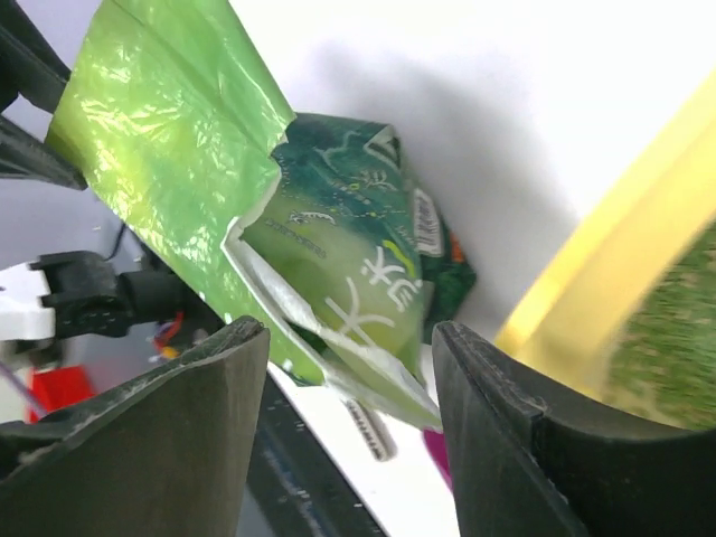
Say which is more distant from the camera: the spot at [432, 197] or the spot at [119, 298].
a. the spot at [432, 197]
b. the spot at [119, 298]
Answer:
b. the spot at [119, 298]
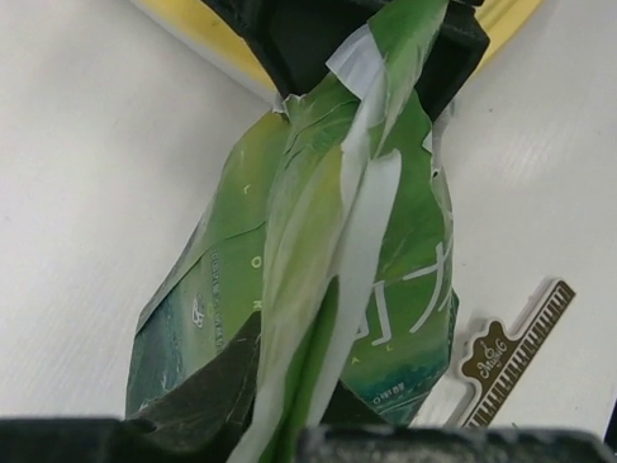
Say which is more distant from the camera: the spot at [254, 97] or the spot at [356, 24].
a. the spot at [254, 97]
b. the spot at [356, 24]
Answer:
a. the spot at [254, 97]
